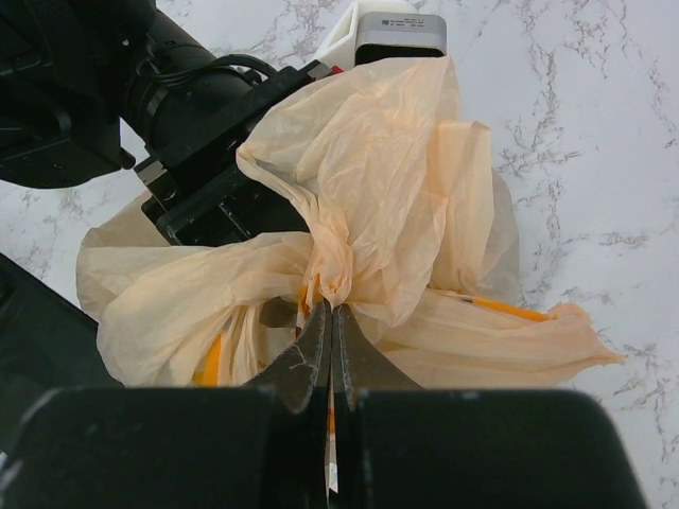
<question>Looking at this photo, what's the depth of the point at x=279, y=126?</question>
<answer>About 14.9 centimeters.</answer>
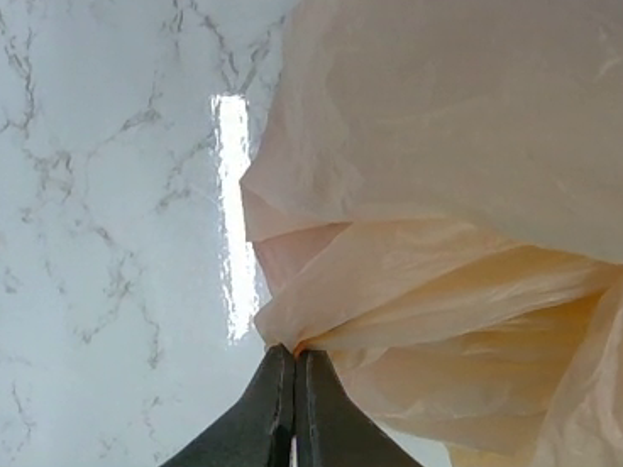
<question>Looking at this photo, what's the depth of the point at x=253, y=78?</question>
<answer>About 26.1 centimeters.</answer>
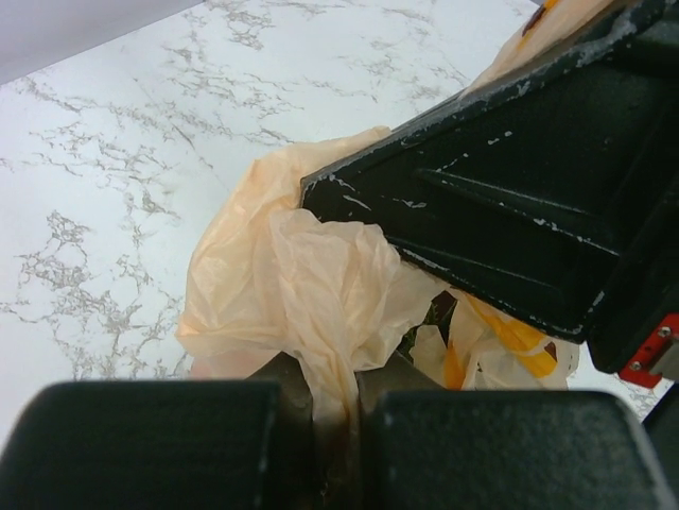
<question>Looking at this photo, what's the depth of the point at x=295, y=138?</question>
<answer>About 45.9 centimeters.</answer>
